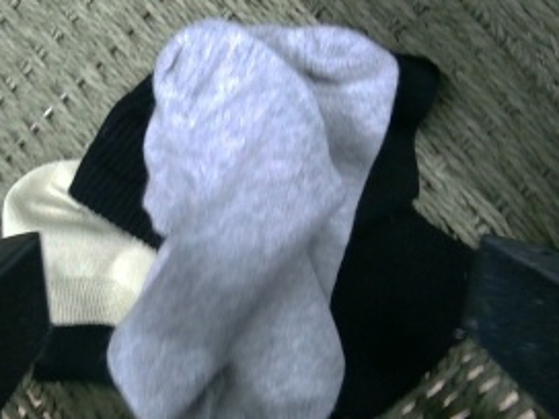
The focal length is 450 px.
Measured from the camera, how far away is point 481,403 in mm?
143

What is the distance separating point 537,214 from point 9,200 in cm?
20.4

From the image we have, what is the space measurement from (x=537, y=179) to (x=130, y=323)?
15.8cm

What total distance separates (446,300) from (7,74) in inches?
8.12

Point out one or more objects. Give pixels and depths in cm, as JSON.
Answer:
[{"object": "cream sock", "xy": [64, 257], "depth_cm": 16.3}, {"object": "grey sock", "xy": [245, 231], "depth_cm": 11.5}, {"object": "black sock", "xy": [399, 284], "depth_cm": 16.8}]

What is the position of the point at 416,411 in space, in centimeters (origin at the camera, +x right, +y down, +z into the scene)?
(4.6, 7.0, 15.8)

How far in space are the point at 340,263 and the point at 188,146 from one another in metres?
0.073

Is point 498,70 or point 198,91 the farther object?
point 498,70

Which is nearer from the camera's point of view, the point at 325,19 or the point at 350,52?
the point at 350,52

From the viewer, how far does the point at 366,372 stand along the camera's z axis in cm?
15.5

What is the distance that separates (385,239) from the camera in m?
0.172

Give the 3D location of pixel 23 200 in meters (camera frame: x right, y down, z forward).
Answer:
(-0.103, -0.004, 0.167)

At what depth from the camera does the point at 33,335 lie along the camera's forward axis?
0.078 metres

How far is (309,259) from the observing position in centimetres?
14.7

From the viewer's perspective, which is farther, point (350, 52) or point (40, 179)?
point (40, 179)

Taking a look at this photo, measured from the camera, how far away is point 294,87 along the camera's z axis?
11.9cm

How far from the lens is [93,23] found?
18.5 centimetres

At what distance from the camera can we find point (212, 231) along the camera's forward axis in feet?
0.373
